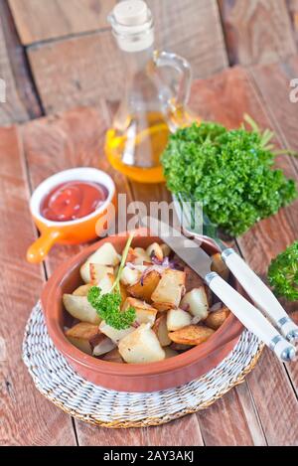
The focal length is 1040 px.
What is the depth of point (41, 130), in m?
1.219
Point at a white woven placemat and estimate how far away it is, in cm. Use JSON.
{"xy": [124, 402], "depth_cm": 85.9}
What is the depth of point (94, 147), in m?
1.176
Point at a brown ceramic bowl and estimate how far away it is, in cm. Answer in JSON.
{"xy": [139, 371], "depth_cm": 82.3}
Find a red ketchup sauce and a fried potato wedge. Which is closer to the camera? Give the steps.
Red ketchup sauce: pixel (73, 201), depth: about 103.1 cm
Fried potato wedge: pixel (191, 335), depth: about 83.9 cm
Compare the depths: 83.9 < 103.1
Answer: fried potato wedge
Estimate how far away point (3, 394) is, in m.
0.902
